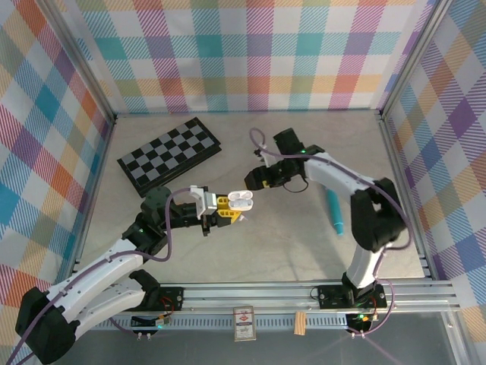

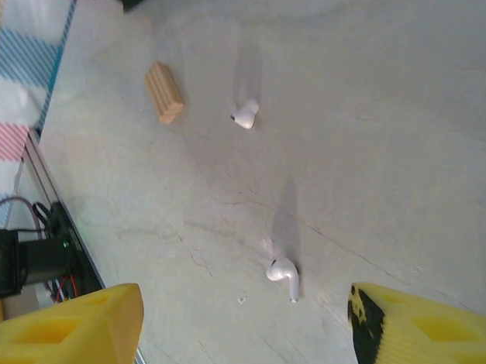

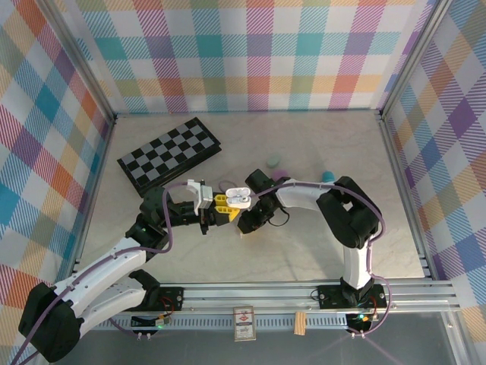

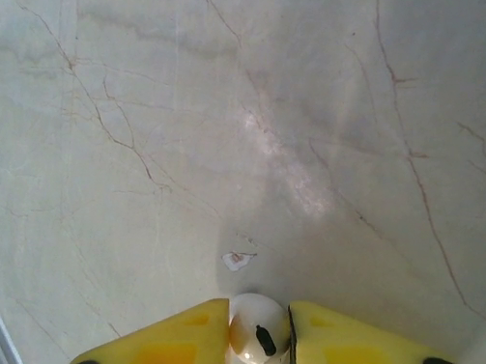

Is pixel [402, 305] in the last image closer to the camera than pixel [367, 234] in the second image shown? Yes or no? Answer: Yes.
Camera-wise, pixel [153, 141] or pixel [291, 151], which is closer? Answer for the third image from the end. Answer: pixel [291, 151]
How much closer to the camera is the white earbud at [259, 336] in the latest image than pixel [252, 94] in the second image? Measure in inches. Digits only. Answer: 6.4
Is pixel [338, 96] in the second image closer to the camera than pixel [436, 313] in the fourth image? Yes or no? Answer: No.
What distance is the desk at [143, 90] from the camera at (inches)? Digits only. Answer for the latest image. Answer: 4.5
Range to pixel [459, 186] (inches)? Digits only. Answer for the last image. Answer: 2.7
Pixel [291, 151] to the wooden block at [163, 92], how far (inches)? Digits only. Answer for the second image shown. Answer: 6.1
